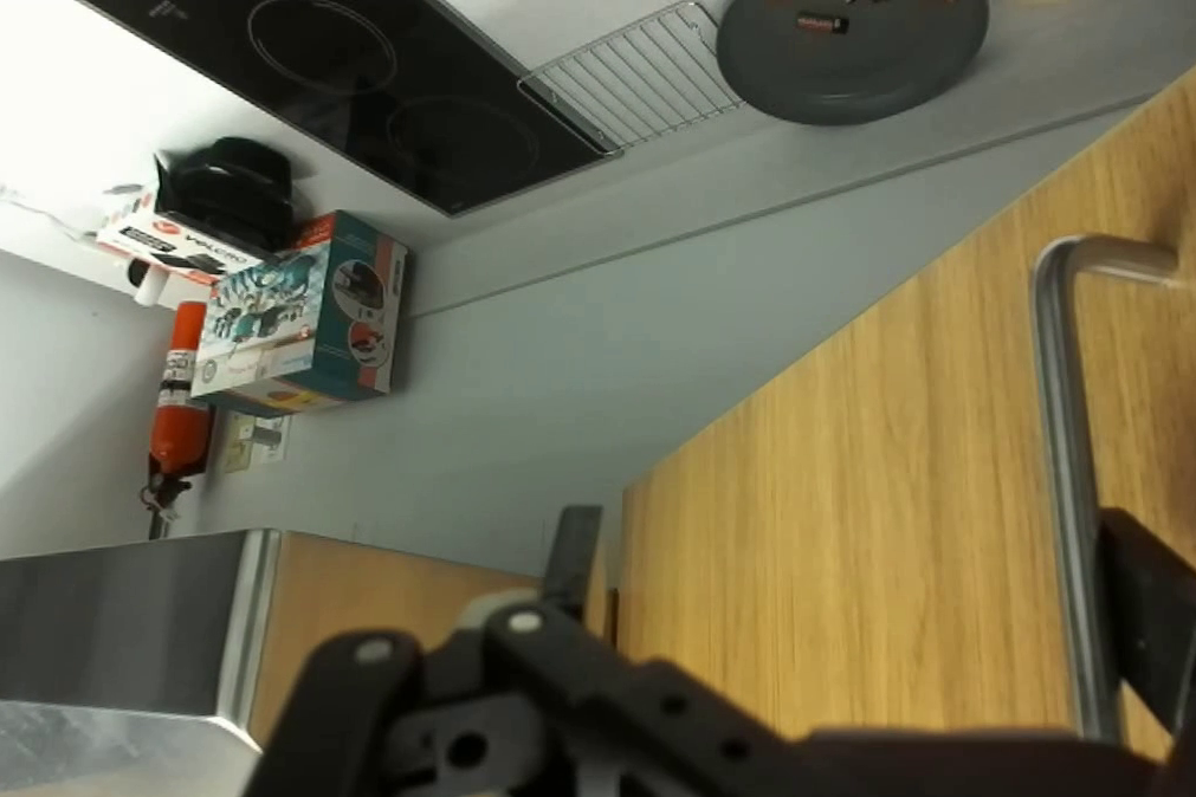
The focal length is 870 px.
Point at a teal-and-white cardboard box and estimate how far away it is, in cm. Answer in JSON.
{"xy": [299, 323], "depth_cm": 119.1}
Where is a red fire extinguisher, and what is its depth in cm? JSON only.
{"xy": [179, 433], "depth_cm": 147.8}
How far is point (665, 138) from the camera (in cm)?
104.1
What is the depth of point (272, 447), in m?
1.438
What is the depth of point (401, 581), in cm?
41.5
